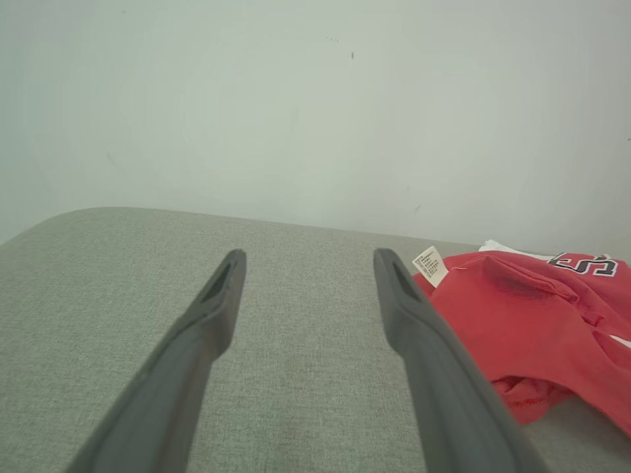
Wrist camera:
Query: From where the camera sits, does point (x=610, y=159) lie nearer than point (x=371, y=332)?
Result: No.
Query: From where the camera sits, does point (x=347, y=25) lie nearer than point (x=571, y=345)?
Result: No.
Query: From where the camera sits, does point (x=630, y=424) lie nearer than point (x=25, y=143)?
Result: Yes.
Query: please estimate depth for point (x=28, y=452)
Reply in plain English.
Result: 15.6 cm from the camera.
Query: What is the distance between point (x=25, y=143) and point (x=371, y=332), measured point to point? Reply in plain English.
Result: ~67.9 cm
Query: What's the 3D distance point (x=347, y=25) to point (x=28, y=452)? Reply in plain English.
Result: I'd say 61.5 cm.
